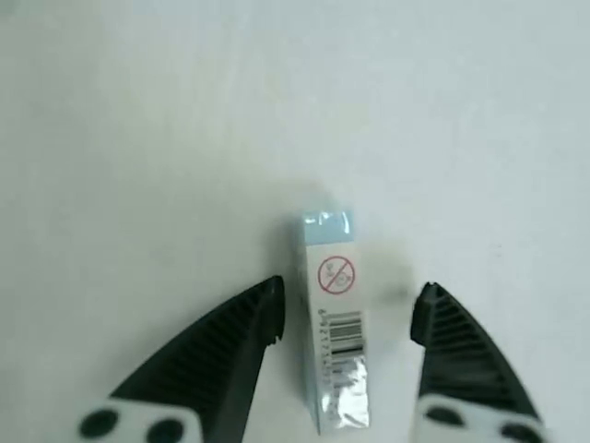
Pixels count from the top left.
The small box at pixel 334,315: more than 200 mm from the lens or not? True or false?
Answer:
false
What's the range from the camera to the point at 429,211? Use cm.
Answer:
Looks like 15.8 cm.
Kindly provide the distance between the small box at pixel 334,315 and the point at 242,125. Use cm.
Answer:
It comes to 7.0 cm.
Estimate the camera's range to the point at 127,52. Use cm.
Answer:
Roughly 13.4 cm from the viewpoint.
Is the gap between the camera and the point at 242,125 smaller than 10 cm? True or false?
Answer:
false
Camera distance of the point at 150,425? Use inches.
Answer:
It's about 3.0 in away.
